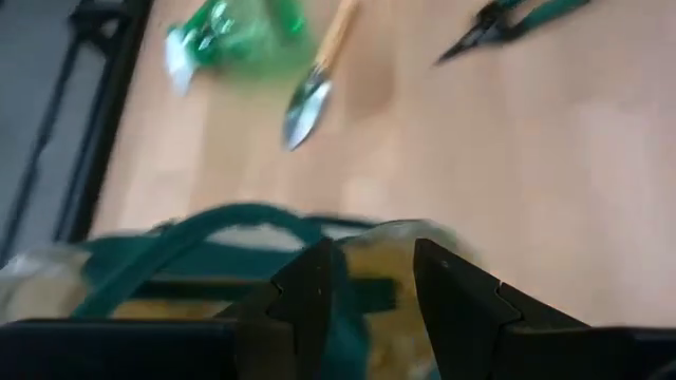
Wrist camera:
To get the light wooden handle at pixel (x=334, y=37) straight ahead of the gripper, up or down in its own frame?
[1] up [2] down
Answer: 1
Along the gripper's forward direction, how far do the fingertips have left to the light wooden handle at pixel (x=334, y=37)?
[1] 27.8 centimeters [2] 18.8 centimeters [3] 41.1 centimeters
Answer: 1
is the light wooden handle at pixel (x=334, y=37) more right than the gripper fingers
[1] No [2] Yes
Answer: 1
